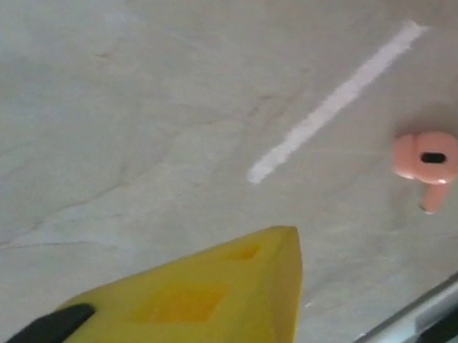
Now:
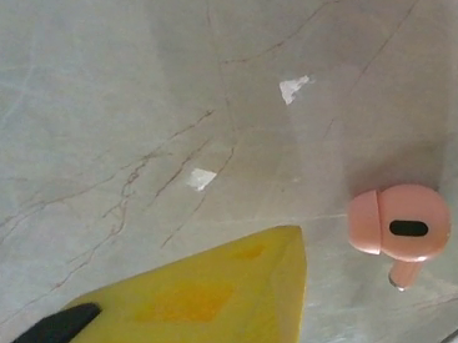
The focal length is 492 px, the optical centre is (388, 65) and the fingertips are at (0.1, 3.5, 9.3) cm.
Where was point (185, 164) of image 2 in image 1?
[286, 104]
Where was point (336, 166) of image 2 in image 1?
[386, 116]
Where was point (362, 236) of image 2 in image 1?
[401, 164]
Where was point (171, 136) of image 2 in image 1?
[281, 84]
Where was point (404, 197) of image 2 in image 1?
[432, 138]
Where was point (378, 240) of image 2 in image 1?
[412, 168]
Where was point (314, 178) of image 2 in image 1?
[370, 124]
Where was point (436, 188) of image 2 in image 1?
[455, 136]
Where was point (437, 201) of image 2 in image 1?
[455, 142]
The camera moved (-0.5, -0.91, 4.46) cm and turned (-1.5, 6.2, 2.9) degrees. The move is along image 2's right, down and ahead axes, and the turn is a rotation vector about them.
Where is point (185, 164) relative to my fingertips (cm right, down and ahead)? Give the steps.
Same point in image 1: (286, 104)
Lens distortion: small
With the camera's turn undone = (286, 104) rotated by (1.5, -6.2, -2.9) degrees = (231, 99)
Disparity in y = 99 - 164 = -65 px
Pixels from centre = 99 - 65 = 34 px
Depth = (focal length * move down - pixels from centre * move ahead) / disparity = (492 * (-0.91) - 34 * 4.46) / (-65) = (-447.72 - 151.64) / (-65) = -599.36 / (-65) = 9.2 cm
Right of the camera = (x - centre x) * depth / focal length = (185 - 388) * 9.2 / 492 = -3.8 cm
Down from the camera = (y - centre y) * depth / focal length = (164 - 65) * 9.2 / 492 = 1.9 cm
Offset = (right, down, depth) - fingertips = (-3.8, 1.9, 9.2) - (0.1, 3.5, 9.3) = (-3.9, -1.6, -0.1) cm
If I closed now, would that point be between the fingertips? maybe
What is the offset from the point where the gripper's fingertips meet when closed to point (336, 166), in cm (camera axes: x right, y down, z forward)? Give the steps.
Same point in image 1: (386, 116)
Lens distortion: small
With the camera's turn undone = (386, 116) rotated by (1.5, -6.2, -2.9) degrees = (335, 105)
Disparity in y = 105 - 166 = -61 px
Pixels from centre = 105 - 65 = 40 px
Depth = (focal length * move down - pixels from centre * move ahead) / disparity = (492 * (-0.91) - 40 * 4.46) / (-61) = (-447.72 - 178.4) / (-61) = -626.12 / (-61) = 10.3 cm
Right of the camera = (x - centre x) * depth / focal length = (336 - 388) * 10.3 / 492 = -1.1 cm
Down from the camera = (y - centre y) * depth / focal length = (166 - 65) * 10.3 / 492 = 2.1 cm
Offset = (right, down, depth) - fingertips = (-1.1, 2.1, 10.3) - (0.1, 3.5, 9.3) = (-1.2, -1.4, 1.0) cm
If I closed now, would that point be between the fingertips? no
